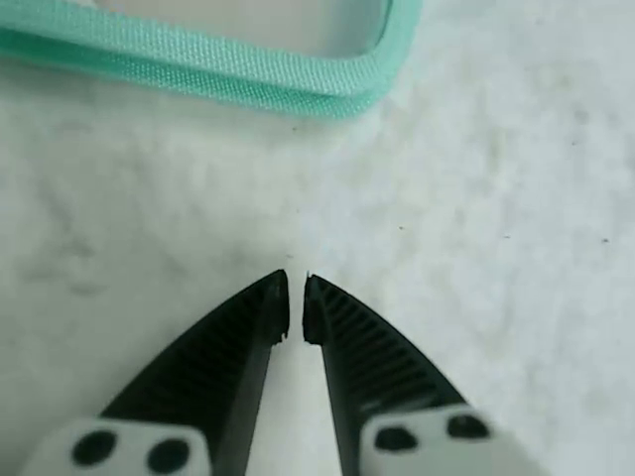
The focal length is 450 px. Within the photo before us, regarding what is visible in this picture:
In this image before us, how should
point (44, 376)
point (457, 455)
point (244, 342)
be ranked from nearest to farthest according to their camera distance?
point (457, 455) < point (244, 342) < point (44, 376)

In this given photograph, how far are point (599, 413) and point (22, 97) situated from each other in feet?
0.832

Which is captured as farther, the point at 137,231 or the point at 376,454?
the point at 137,231

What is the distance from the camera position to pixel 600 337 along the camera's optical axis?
0.600 feet

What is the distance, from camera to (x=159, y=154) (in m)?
0.166

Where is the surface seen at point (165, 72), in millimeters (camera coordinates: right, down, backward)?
(-59, -60, -162)

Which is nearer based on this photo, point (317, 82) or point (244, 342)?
point (244, 342)

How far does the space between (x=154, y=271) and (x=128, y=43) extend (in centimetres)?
7.8

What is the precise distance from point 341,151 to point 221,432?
117 mm

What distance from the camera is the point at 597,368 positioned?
0.598 ft

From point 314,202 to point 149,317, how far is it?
0.072m

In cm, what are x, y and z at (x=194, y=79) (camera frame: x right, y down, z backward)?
(-4.9, -5.8, -16.4)

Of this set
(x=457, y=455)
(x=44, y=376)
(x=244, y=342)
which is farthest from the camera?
(x=44, y=376)

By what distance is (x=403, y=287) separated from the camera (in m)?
0.174

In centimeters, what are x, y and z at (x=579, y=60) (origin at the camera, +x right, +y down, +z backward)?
(10.3, -7.3, -18.5)

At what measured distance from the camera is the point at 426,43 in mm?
178

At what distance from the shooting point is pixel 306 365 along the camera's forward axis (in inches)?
6.47

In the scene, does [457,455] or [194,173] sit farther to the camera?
[194,173]

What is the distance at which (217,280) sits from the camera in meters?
0.163

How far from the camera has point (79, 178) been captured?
16.2cm

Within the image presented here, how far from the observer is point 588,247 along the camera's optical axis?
18.4cm

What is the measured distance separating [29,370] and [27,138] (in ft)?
0.260

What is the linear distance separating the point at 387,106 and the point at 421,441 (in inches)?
5.27
